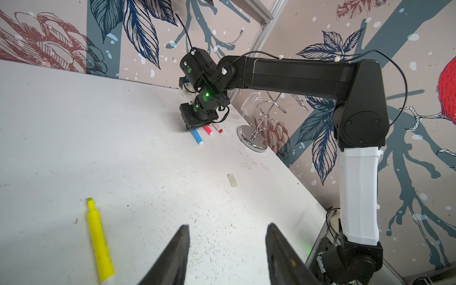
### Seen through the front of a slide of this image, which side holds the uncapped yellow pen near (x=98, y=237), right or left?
left

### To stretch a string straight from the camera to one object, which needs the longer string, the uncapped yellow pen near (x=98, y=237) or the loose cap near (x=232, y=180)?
the loose cap

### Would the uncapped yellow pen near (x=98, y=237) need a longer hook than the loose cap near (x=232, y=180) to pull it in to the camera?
no

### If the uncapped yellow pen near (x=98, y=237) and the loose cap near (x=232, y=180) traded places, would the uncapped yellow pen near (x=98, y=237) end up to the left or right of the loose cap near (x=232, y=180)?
right

